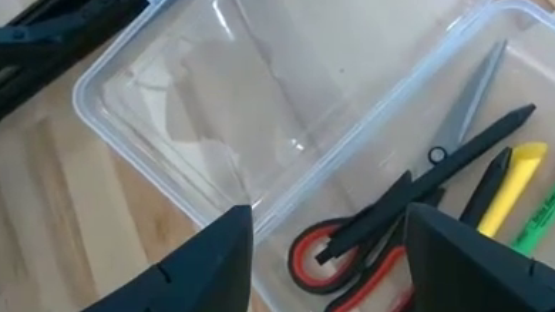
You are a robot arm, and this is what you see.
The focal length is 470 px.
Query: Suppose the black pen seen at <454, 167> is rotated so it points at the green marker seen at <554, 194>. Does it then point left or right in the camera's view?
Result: right
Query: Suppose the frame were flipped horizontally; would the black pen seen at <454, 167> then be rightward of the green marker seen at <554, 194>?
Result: yes
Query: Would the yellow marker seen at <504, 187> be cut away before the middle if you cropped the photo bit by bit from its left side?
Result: no
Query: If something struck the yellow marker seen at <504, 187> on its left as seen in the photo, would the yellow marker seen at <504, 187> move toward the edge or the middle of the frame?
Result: the edge
